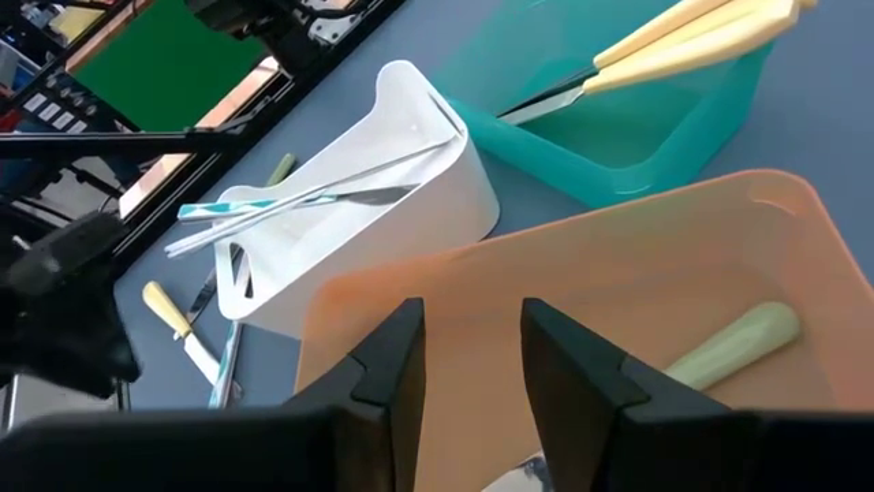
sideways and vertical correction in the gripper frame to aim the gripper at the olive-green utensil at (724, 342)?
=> Shift 0.129 meters right and 0.064 meters down.
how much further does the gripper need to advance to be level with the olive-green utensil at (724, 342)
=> Still 0.086 meters.
